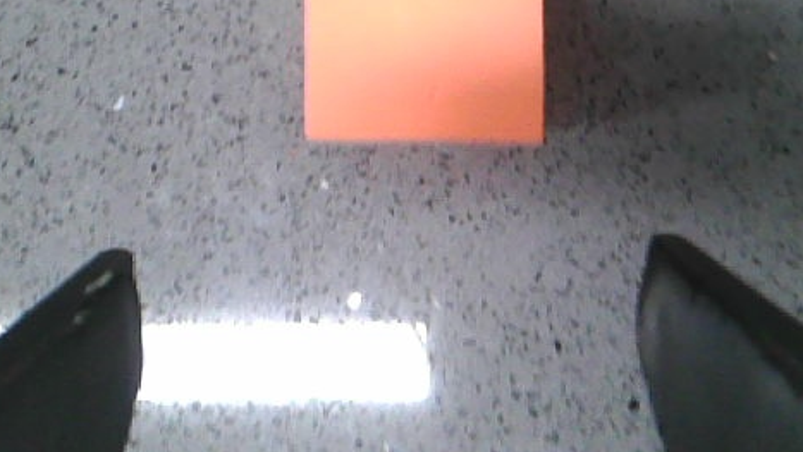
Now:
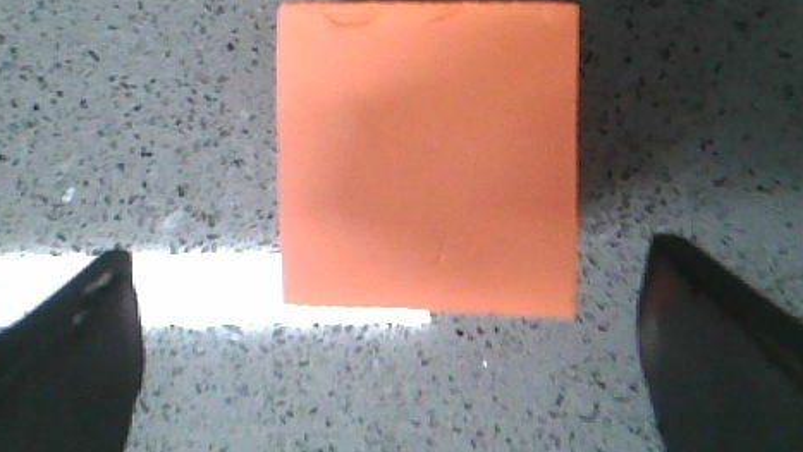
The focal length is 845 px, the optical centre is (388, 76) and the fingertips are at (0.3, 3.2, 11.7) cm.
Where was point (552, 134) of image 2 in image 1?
out of view
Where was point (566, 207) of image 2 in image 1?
[535, 52]
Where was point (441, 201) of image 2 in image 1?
[434, 50]
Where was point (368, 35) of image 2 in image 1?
out of view
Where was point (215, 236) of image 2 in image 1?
[244, 138]
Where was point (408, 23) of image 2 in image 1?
out of view
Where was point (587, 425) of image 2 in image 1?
[562, 299]
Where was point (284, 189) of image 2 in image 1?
[309, 45]
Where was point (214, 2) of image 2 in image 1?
out of view
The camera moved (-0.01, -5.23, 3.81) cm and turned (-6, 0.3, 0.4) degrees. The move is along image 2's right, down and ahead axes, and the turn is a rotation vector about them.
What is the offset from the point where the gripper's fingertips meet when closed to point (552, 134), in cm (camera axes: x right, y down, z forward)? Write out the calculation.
Same point in image 1: out of view, so can't triangulate
Depth ~ 16.4 cm
Right of the camera = (x - centre x) * depth / focal length = (552 - 388) * 16.4 / 845 = 3.2 cm
Down from the camera = (y - centre y) * depth / focal length = (134 - 76) * 16.4 / 845 = 1.1 cm
Offset = (right, down, depth) - fingertips = (3.2, 1.1, 16.4) - (0.3, 3.2, 11.7) = (2.9, -2.1, 4.7) cm
Would closing now pinch that exact spot? no
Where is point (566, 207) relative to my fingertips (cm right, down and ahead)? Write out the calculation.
Same point in image 1: (535, 52)
Lens distortion: small
With the camera's turn undone = (535, 52) rotated by (6, -0.3, -0.4) degrees = (531, -38)
Parallax in y = -38 - 207 = -245 px
Pixels from centre = -38 - 76 = -114 px
Depth = (focal length * move down - pixels from centre * move ahead) / parallax = (845 * (-5.23) - (-114) * 3.81) / (-245) = (-4419.35 - (-434.34)) / (-245) = -3985.01 / (-245) = 16.3 cm
Right of the camera = (x - centre x) * depth / focal length = (566 - 388) * 16.3 / 845 = 3.4 cm
Down from the camera = (y - centre y) * depth / focal length = (207 - 76) * 16.3 / 845 = 2.5 cm
Offset = (right, down, depth) - fingertips = (3.4, 2.5, 16.3) - (0.3, 3.2, 11.7) = (3.1, -0.7, 4.6) cm
Would closing now pinch that exact spot? no
